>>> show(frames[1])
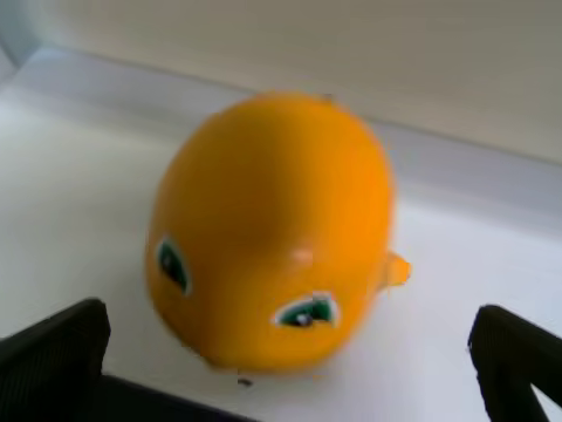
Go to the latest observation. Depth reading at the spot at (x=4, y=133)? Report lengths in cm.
23.7 cm
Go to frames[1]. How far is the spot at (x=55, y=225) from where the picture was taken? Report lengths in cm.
20.7 cm
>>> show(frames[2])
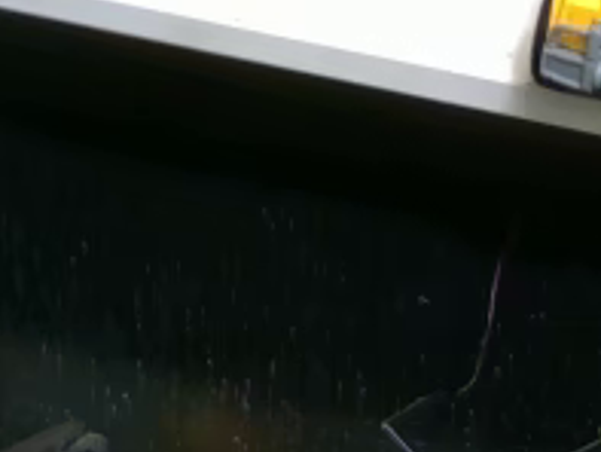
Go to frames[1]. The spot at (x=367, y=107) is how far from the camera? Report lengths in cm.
25.5 cm
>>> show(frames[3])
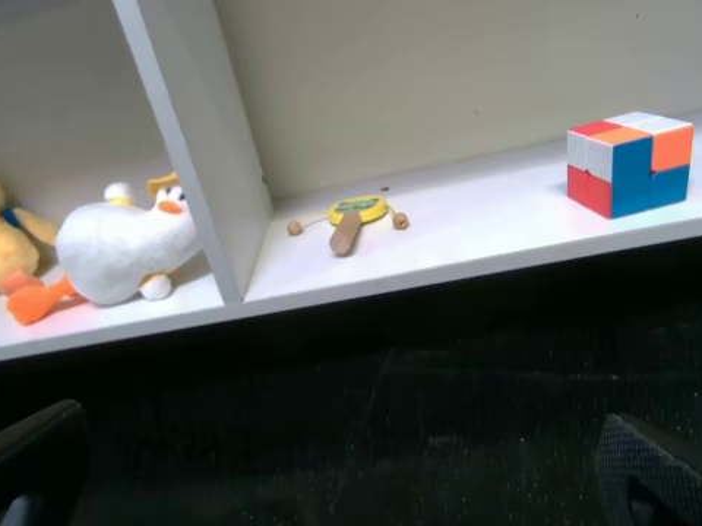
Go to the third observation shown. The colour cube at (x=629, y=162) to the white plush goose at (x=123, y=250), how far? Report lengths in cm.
33.5 cm
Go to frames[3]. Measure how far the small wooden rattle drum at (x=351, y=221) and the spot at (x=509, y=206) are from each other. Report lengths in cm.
11.9 cm
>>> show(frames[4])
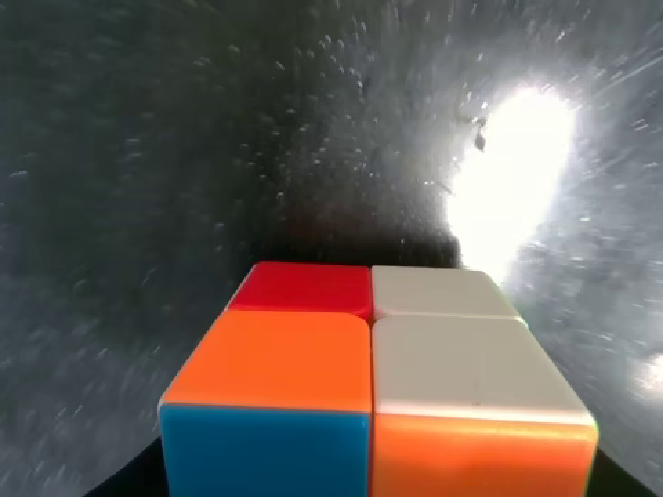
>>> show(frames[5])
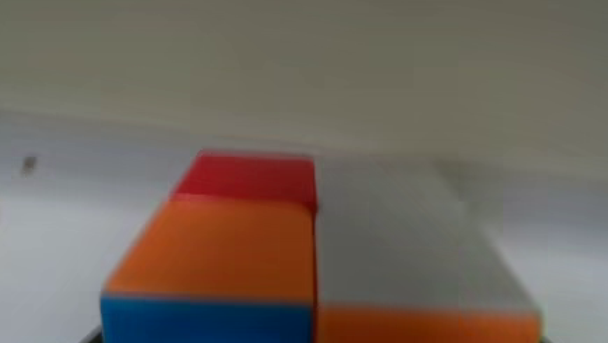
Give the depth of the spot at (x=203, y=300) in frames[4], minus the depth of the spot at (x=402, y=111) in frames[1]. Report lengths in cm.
-13.8 cm
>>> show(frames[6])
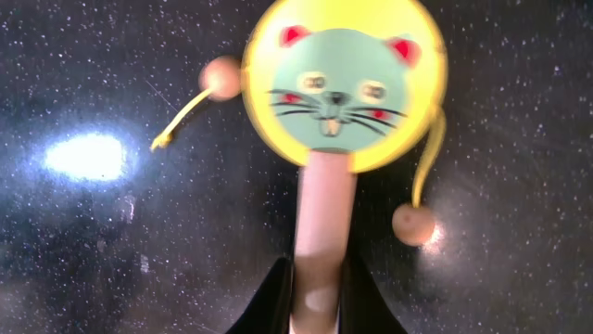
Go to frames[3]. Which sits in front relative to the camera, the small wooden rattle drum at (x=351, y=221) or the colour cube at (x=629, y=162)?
the colour cube
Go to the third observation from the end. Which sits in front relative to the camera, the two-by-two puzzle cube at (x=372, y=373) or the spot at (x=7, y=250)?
the two-by-two puzzle cube at (x=372, y=373)
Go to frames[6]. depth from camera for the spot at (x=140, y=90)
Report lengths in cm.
10.0 cm
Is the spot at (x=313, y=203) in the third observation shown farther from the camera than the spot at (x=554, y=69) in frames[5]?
yes
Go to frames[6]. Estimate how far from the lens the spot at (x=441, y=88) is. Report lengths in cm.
8.5 cm
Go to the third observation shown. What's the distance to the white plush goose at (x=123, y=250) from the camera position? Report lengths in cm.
32.8 cm
